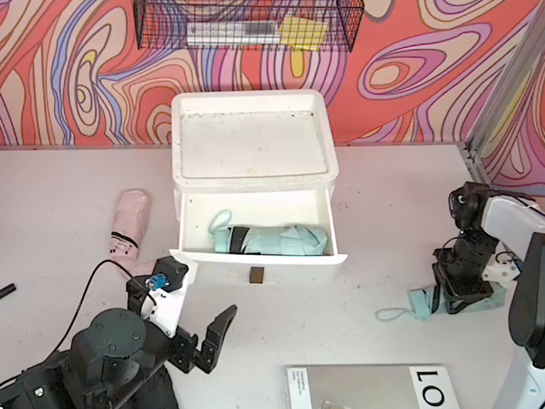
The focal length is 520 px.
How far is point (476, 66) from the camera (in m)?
1.107
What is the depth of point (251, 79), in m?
1.137
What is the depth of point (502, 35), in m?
1.050
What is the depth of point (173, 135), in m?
0.883
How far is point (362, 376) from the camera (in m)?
0.843
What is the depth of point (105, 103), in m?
1.178
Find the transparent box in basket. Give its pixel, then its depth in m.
(203, 33), 0.834 m
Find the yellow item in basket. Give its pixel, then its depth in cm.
(299, 30), 92.4 cm
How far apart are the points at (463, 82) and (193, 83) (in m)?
0.593
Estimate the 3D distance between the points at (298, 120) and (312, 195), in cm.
13.9
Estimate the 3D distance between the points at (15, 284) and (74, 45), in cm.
49.4
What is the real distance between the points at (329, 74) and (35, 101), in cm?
65.6
